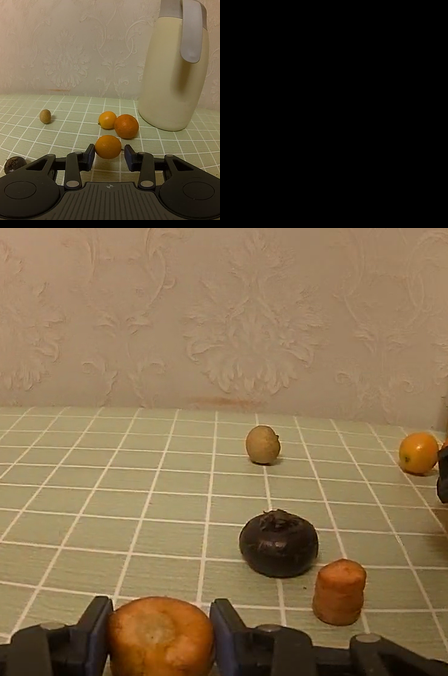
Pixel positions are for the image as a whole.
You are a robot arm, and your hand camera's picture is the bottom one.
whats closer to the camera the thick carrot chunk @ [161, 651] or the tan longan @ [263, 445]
thick carrot chunk
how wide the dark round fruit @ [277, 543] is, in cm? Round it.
4
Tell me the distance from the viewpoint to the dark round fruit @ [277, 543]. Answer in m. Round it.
0.20
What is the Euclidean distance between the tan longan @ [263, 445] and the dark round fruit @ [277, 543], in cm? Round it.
13
